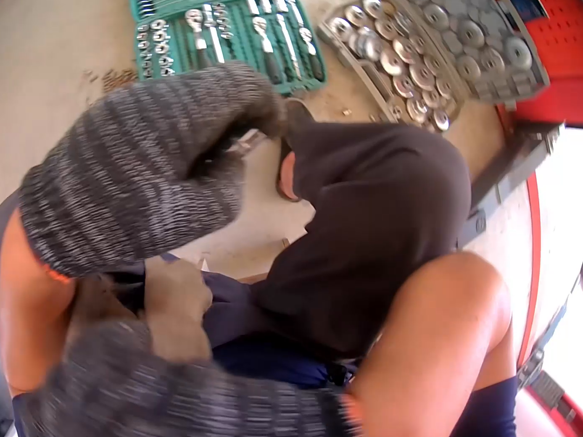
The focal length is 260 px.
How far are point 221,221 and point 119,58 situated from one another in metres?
0.740

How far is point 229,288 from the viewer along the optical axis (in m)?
0.378

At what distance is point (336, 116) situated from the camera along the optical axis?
25.82 inches

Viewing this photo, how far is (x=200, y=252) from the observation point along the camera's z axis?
67.5cm

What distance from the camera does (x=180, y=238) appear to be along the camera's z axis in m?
0.112

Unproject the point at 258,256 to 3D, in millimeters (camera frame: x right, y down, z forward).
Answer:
(-93, 106, 718)

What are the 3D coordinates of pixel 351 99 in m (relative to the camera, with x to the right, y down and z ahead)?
(0.174, -0.327, 0.652)

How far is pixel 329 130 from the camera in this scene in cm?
41.2

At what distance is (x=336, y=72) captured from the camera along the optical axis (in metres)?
0.627

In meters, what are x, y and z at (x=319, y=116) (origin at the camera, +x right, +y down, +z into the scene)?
(0.082, -0.272, 0.657)

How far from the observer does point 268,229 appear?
71.1 centimetres

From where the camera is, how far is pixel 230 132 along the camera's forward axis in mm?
148

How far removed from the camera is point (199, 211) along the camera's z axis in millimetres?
113
